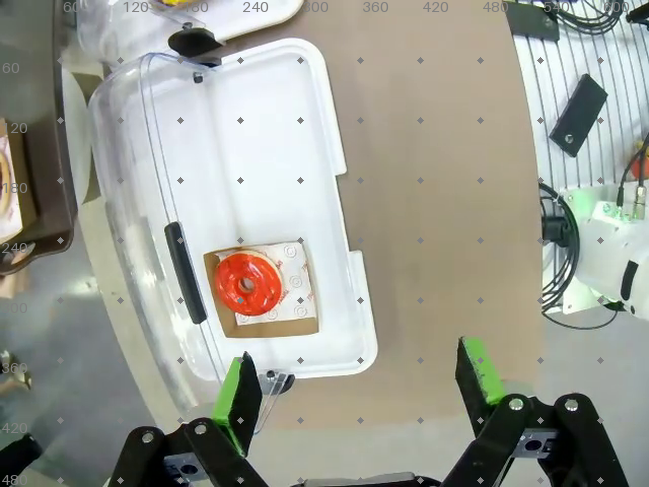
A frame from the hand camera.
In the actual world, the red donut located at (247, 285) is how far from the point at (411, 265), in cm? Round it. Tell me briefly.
22 cm or so.
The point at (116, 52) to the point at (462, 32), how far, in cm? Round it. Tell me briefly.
approx 49 cm
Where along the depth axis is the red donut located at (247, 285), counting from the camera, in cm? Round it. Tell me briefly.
Looks like 49 cm.
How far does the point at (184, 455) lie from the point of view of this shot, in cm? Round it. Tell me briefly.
Close to 9 cm.
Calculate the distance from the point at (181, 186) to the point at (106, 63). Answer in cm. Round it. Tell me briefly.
roughly 23 cm
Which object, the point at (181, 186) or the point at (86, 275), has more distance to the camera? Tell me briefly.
The point at (86, 275), I'd say.
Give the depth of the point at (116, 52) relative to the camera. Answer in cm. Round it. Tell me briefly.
43 cm from the camera.
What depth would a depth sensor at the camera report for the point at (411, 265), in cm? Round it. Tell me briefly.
Maybe 48 cm.
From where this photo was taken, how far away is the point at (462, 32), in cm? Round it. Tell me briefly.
39 cm from the camera.
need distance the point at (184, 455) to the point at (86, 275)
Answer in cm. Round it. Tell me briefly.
Around 201 cm, point to point.
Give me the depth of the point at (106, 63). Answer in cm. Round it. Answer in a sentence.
Its depth is about 44 cm.
